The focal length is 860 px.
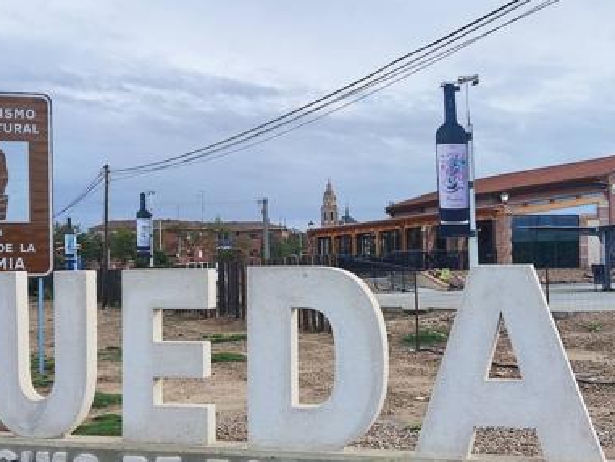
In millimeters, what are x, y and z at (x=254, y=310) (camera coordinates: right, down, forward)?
(-372, 557, 5974)

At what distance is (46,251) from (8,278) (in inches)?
199

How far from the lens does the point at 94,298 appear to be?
642cm

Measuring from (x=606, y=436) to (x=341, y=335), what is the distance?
13.2 feet

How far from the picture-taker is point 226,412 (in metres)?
10.2

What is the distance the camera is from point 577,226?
4994 cm

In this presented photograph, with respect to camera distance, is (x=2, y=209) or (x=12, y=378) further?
(x=2, y=209)

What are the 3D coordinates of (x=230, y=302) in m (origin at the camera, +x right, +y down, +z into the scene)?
(-2.21, 2.05, 24.39)

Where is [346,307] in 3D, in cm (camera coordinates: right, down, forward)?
(26, 52, 578)

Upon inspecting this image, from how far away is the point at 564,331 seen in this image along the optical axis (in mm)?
17940

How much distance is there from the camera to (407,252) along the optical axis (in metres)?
44.3

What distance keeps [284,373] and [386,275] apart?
98.8 ft

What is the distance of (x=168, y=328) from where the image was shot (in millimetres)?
22729

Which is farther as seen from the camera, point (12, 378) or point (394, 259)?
point (394, 259)

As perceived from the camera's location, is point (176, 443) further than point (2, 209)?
No

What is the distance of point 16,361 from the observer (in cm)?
631

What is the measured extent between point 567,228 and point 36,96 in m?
39.8

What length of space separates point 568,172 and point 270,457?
179ft

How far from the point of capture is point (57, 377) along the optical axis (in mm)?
6283

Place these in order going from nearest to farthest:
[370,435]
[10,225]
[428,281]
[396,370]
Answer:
[370,435], [10,225], [396,370], [428,281]

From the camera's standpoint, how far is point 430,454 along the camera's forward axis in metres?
5.62

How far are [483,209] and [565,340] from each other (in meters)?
27.9

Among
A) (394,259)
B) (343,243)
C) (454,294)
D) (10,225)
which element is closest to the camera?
(10,225)
